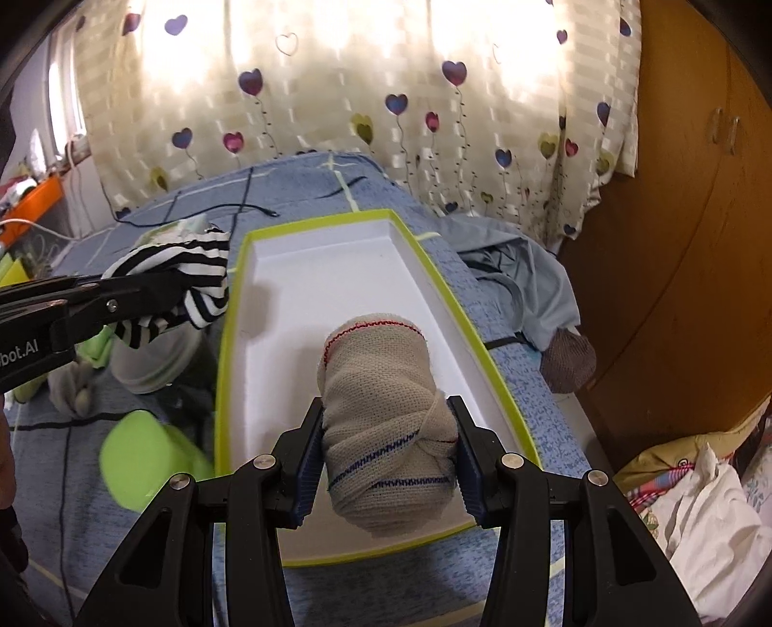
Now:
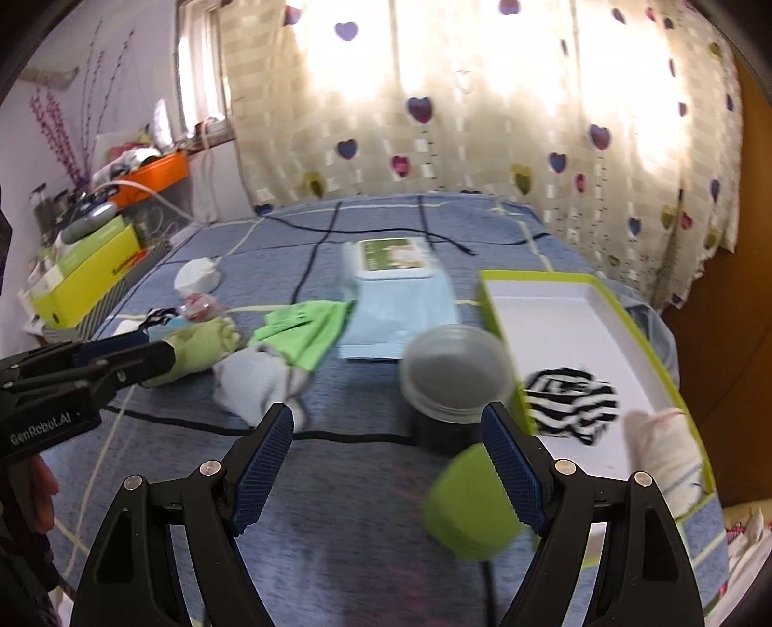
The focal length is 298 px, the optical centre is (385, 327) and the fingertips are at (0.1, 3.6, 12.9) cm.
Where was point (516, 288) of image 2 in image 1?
[299, 241]
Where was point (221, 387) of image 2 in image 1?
[50, 391]
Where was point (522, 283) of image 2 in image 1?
[304, 234]
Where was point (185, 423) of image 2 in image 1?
[44, 425]
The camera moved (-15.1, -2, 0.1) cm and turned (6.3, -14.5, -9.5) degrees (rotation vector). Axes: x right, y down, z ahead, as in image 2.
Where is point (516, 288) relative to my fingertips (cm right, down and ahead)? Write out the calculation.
In image 1: (299, 241)
Lens distortion: too large to triangulate
Estimated depth ≈ 30.4 cm
Right of the camera ≈ 14.6 cm
Down from the camera ≈ -4.3 cm
Offset = (right, down, depth) - fingertips = (14.6, -4.3, 30.4) - (0.1, 3.6, 12.9) = (14.5, -7.9, 17.5) cm
If I closed now, would that point be between the fingertips? no
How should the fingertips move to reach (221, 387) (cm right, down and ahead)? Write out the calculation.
In image 1: (50, 391)
Lens distortion: too large to triangulate
Estimated depth ≈ 20.8 cm
Right of the camera ≈ -13.0 cm
Down from the camera ≈ 4.8 cm
Offset = (right, down, depth) - fingertips = (-13.0, 4.8, 20.8) - (0.1, 3.6, 12.9) = (-13.1, 1.2, 7.9) cm
If I closed now, would that point be between the fingertips? no
